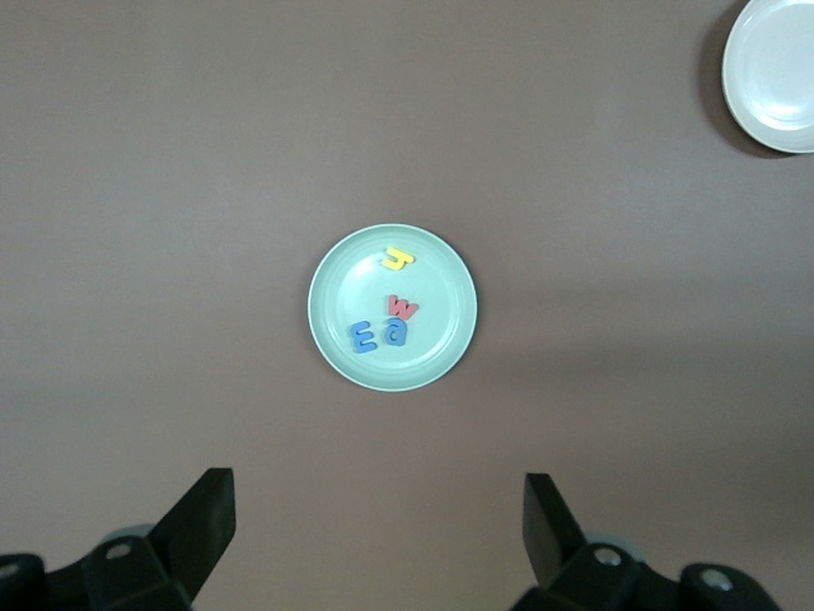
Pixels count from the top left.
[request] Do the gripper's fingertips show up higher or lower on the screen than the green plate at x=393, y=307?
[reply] Lower
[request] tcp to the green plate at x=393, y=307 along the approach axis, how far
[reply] 17.4 inches
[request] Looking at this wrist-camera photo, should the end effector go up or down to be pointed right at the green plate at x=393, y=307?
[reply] Up
